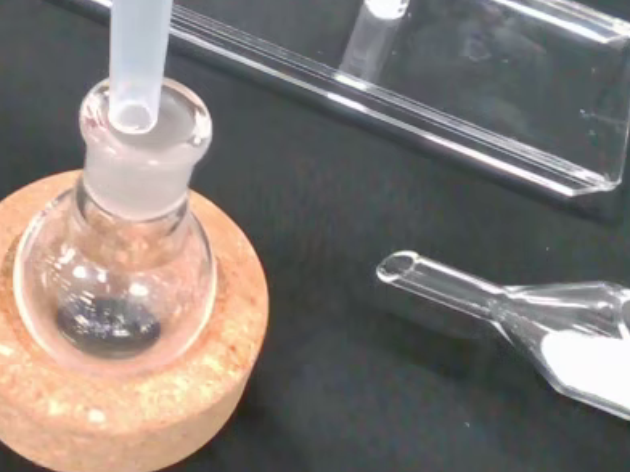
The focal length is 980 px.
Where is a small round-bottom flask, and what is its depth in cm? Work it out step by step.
Location: (114, 272)
Edges: (26, 230), (200, 226)
Span in the image = √((200 − 26)² + (230 − 226)²) = 174 px
Real span ≈ 4.3 cm
Depth = focal length × real span / span in the image = 980 × 4.3 / 174 = 24.2 cm
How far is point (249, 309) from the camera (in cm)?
24.7
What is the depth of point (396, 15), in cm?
36.7
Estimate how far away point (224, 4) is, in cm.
35.8
